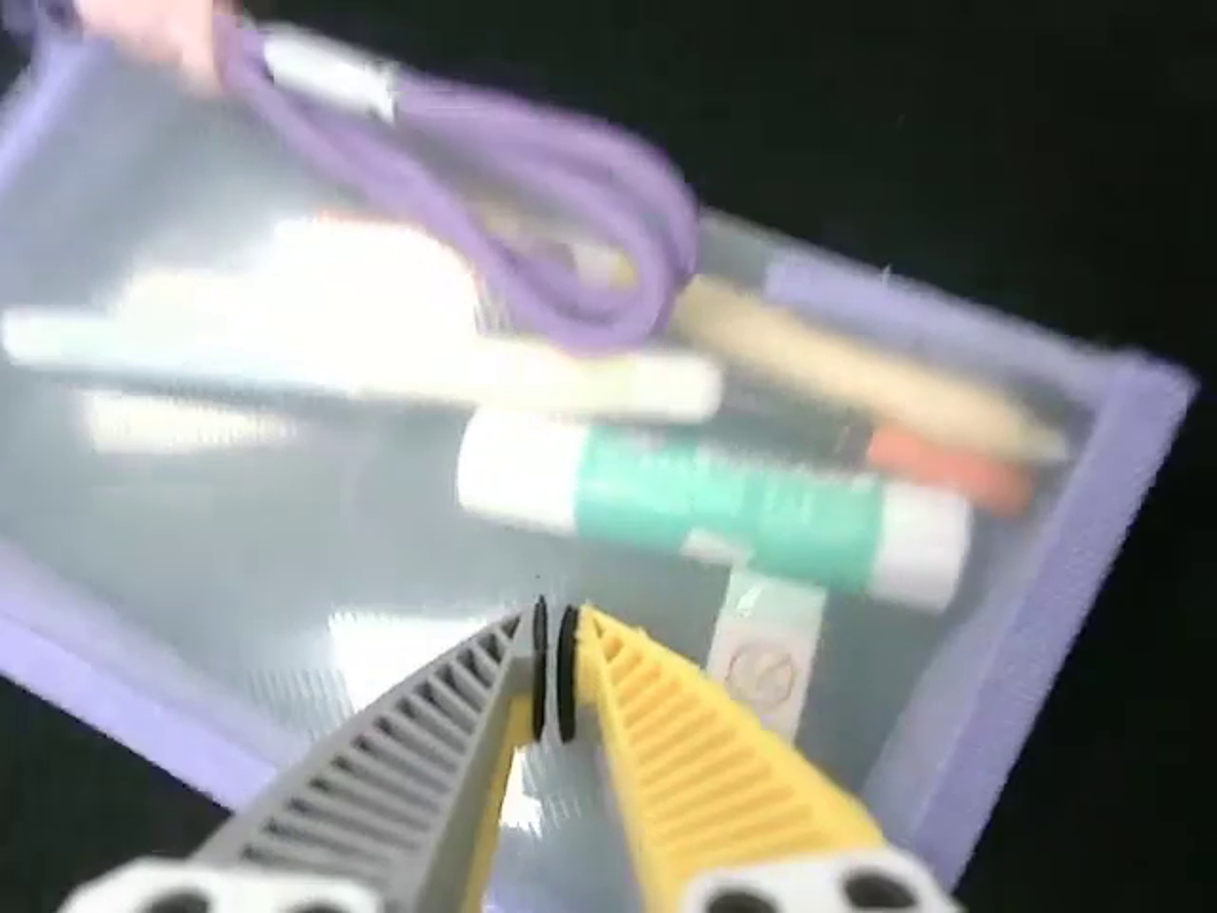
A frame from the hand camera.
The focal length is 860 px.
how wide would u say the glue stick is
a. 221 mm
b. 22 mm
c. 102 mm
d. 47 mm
b

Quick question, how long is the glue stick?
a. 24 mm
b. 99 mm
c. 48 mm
b

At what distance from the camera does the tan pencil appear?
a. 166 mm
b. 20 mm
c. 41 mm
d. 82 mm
a

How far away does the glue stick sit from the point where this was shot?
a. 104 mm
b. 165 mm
b

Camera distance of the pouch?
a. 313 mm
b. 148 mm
b

